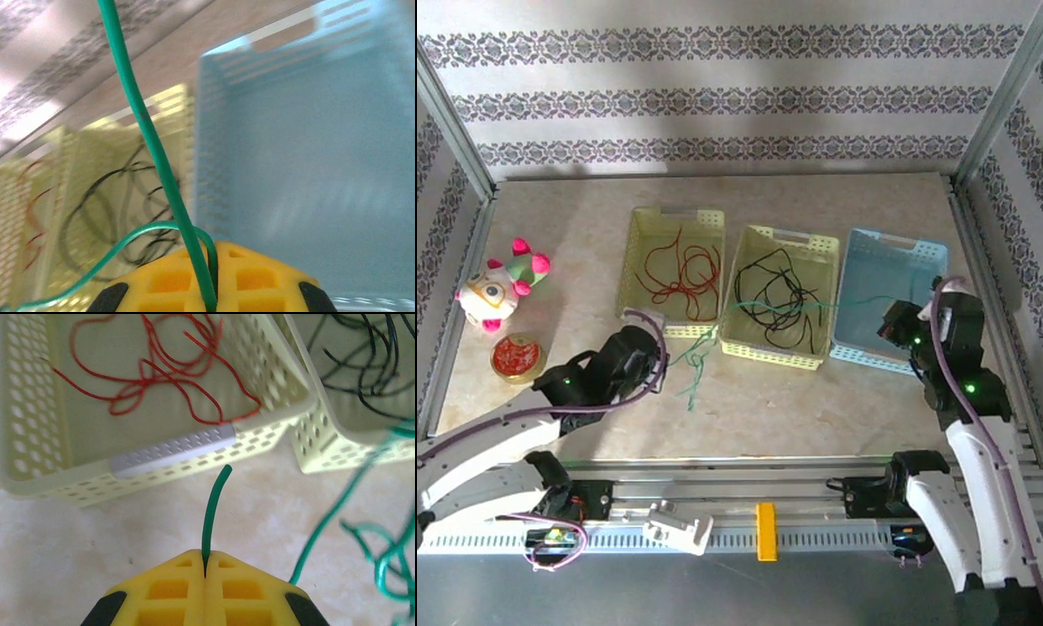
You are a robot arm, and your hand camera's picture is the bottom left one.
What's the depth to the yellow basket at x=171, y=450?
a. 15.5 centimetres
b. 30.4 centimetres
a. 15.5 centimetres
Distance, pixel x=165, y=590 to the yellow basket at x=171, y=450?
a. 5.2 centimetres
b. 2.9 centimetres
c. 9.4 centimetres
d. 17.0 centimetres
c. 9.4 centimetres
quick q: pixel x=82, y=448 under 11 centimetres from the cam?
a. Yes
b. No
b. No
